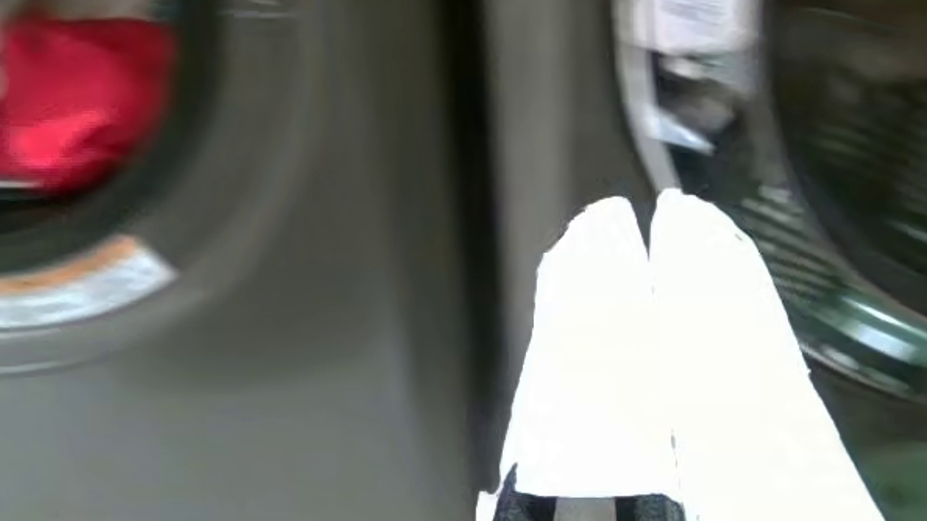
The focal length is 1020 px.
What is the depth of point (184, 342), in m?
0.67
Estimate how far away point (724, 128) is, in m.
0.52
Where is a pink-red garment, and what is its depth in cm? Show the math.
Pixel: (69, 122)
Opposite edges: (23, 180), (57, 21)
Span in the image = sqrt((57 - 23)^2 + (180 - 21)^2) = 163 px
Physical span ≈ 11.4 cm
Depth = focal length * physical span / span in the image = 1020 * 11.4 / 163 = 71.3 cm
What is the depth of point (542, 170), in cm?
56.8
